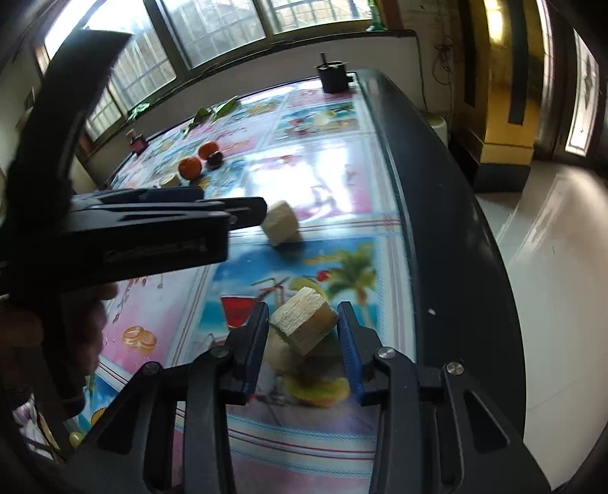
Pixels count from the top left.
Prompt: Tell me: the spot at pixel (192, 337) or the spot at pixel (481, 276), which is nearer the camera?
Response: the spot at pixel (481, 276)

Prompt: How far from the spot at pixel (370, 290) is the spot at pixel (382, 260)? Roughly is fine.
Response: approximately 1 inch

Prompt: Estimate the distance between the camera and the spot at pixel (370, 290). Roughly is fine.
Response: approximately 5 inches

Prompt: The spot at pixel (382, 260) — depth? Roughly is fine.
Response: approximately 6 inches

